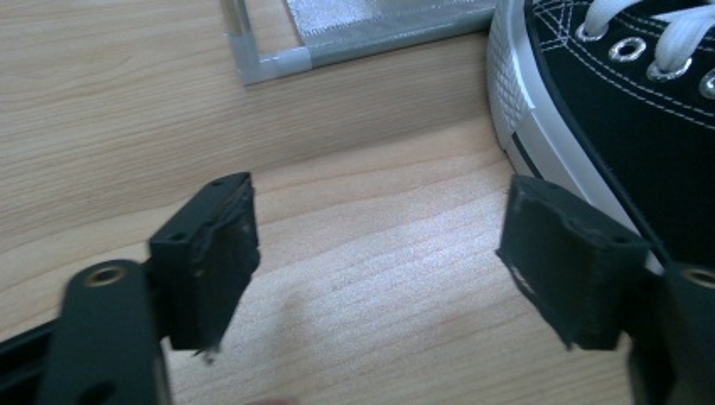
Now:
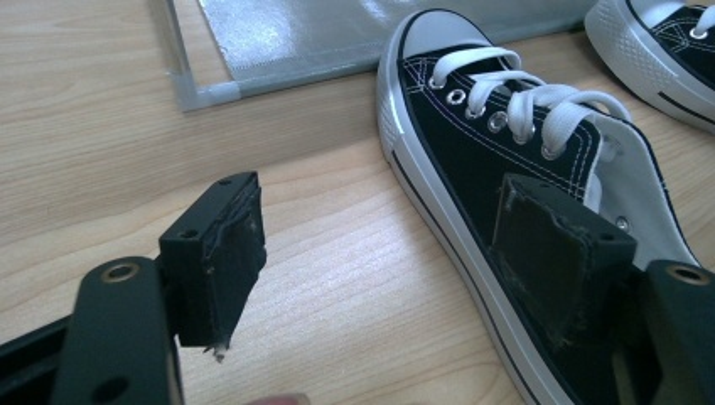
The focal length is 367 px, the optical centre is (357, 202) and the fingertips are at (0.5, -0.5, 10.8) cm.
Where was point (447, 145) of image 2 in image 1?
[611, 123]
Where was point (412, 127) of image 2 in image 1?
[549, 98]
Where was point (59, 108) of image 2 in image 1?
[115, 83]
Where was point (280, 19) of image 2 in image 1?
out of view
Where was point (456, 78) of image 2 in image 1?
[625, 22]
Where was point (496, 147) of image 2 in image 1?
[709, 120]
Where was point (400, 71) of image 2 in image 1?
[529, 21]
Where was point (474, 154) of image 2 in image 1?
[667, 134]
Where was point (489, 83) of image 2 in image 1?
[697, 22]
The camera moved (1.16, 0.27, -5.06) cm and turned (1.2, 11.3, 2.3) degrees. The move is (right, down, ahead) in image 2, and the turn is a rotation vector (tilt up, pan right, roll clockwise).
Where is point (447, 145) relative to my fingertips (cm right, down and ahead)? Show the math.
Match in image 1: (611, 123)
Lens distortion: small
Corrected for the turn = (611, 123) rotated by (-1.2, -11.3, -2.3) degrees = (512, 131)
Parallax in x = 512 − 447 = 65 px
Pixels from centre = 512 − 357 = 155 px
Depth = (focal length × move right − pixels from centre × move ahead) ÷ parallax = (367 × 1.16 − 155 × (-5.06)) ÷ 65 = (425.72 − (-784.3)) ÷ 65 = 1210.02 ÷ 65 = 18.6 cm
Right of the camera = (x − centre x) × depth ÷ focal length = (447 − 357) × 18.6 ÷ 367 = 4.6 cm
Down from the camera = (y − centre y) × depth ÷ focal length = (145 − 202) × 18.6 ÷ 367 = -2.9 cm
From the fingertips = (right, down, depth) − fingertips = (4.6, -2.9, 18.6) − (0.5, -0.5, 10.8) = (4.1, -2.4, 7.8) cm
If I closed now, would that point be between the fingertips? no
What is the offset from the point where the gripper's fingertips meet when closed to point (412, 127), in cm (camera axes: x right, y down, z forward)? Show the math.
Match in image 1: (549, 98)
Lens distortion: small
Corrected for the turn = (549, 98) rotated by (-1.2, -11.3, -2.3) degrees = (460, 108)
Parallax in x = 460 − 412 = 48 px
Pixels from centre = 460 − 357 = 103 px
Depth = (focal length × move right − pixels from centre × move ahead) ÷ parallax = (367 × 1.16 − 103 × (-5.06)) ÷ 48 = (425.72 − (-521.18)) ÷ 48 = 946.9 ÷ 48 = 19.7 cm
Right of the camera = (x − centre x) × depth ÷ focal length = (412 − 357) × 19.7 ÷ 367 = 3.0 cm
Down from the camera = (y − centre y) × depth ÷ focal length = (127 − 202) × 19.7 ÷ 367 = -4.0 cm
From the fingertips = (right, down, depth) − fingertips = (3.0, -4.0, 19.7) − (0.5, -0.5, 10.8) = (2.5, -3.5, 8.9) cm
If I closed now, would that point be between the fingertips? no
